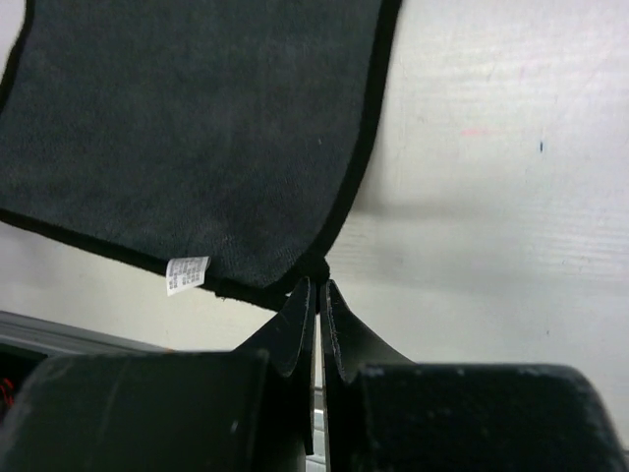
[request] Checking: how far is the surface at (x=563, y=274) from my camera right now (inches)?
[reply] 8.0 inches or so.
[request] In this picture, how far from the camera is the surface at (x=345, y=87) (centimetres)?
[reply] Close to 22.3 centimetres.
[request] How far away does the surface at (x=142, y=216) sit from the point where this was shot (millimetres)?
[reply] Somewhere near 281 millimetres.
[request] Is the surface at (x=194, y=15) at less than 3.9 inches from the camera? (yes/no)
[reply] No.
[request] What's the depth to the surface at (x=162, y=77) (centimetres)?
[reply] Somewhere near 26.3 centimetres.
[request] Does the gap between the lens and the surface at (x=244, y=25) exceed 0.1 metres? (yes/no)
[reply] Yes.
